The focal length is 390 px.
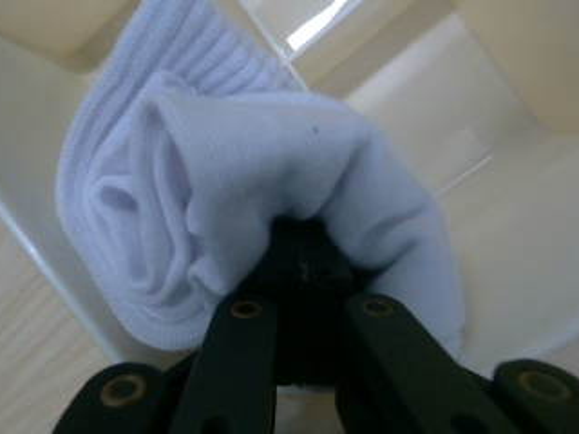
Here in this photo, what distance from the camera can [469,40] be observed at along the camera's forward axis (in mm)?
132

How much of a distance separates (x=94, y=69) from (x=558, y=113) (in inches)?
6.10

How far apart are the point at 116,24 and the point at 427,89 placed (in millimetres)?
111

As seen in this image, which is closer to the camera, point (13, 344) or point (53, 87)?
point (53, 87)

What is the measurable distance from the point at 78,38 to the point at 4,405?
161 mm

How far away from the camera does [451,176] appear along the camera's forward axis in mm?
139

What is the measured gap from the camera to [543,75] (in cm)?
11.7

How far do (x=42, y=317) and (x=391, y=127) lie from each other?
0.16 metres

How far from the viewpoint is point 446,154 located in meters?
0.14

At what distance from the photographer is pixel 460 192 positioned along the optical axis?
5.51 inches

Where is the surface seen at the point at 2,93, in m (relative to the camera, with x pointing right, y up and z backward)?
(-0.074, 0.032, -0.095)

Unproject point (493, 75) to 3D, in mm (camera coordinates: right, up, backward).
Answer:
(66, 46, -133)

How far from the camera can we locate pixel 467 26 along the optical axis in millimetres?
130

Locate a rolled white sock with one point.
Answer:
(234, 172)

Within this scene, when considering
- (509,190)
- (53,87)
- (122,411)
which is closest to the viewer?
(122,411)

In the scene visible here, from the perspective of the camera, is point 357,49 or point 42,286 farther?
point 42,286

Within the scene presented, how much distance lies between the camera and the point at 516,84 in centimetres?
13.1

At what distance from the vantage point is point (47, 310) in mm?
158
